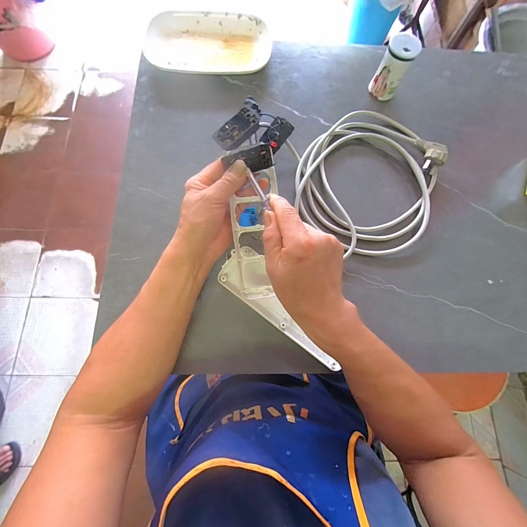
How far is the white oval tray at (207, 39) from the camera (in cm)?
46.8
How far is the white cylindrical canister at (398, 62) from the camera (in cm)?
43.4
